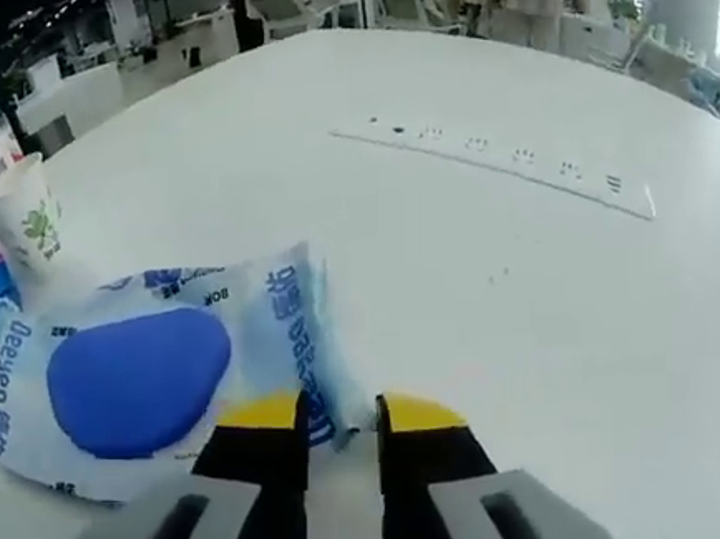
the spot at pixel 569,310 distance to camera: 155 millimeters
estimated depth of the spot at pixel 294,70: 483 millimeters
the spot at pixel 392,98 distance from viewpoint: 356 millimeters
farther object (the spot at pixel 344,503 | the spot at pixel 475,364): the spot at pixel 475,364
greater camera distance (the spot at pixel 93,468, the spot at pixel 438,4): the spot at pixel 438,4
